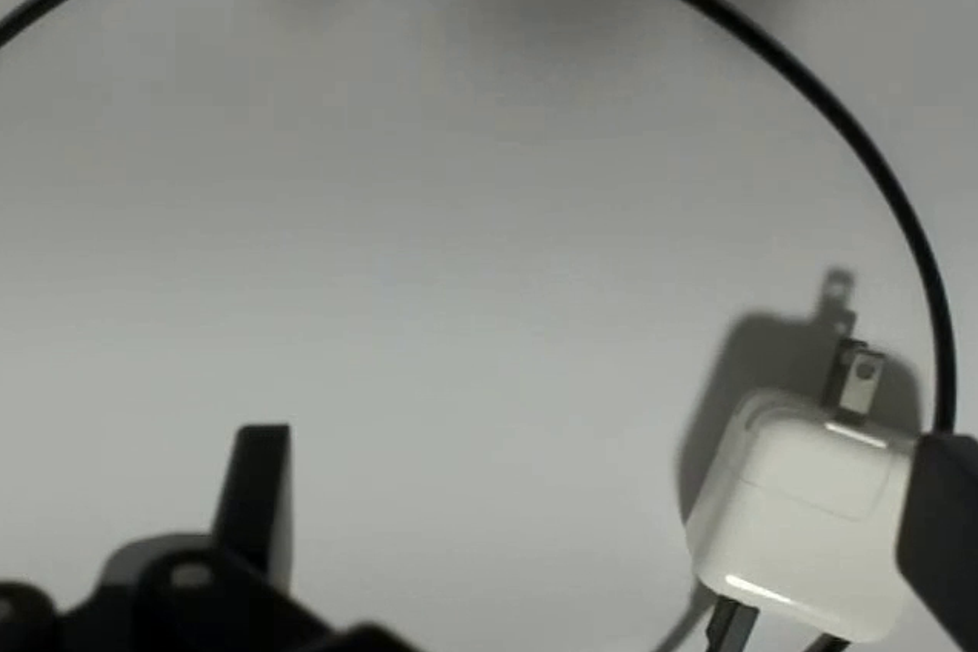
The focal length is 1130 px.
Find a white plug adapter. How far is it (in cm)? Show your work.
Pixel: (797, 514)
Endpoints: (778, 614), (871, 350)
Size in pixels = sqrt((871 - 778)^2 + (614 - 350)^2) = 280 px
Physical size ≈ 6.2 cm
Depth = focal length * physical size / size in pixels = 1130 * 6.2 / 280 = 25.0 cm
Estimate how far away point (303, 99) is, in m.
0.272
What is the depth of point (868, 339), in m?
0.268
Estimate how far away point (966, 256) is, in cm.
26.2
